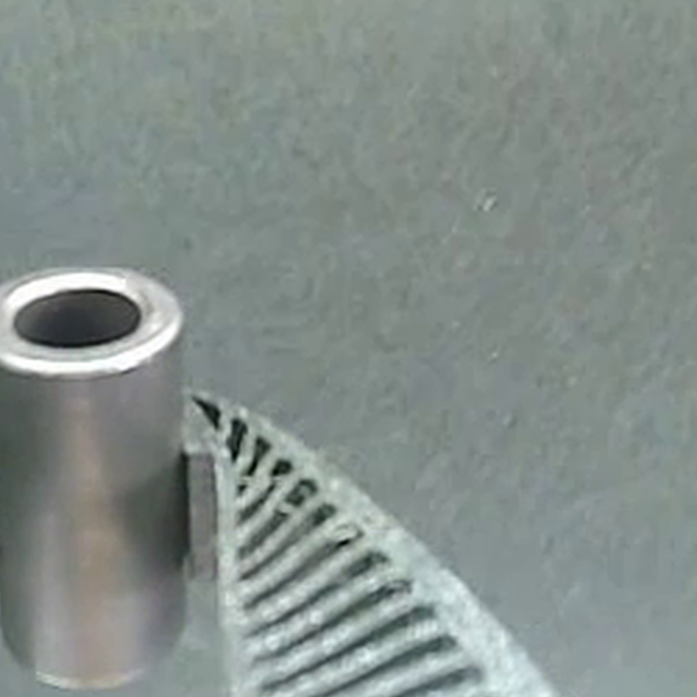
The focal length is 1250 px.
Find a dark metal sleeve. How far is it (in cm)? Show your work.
Pixel: (79, 489)
Opposite edges: (80, 271), (80, 687)
Apparent span = 687 - 271 = 416 px
True span ≈ 4.1 cm
Distance from the camera = focal length × true span / apparent span = 1250 × 4.1 / 416 = 12.3 cm
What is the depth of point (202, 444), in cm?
12.0
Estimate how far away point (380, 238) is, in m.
0.273
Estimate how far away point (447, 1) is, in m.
0.300
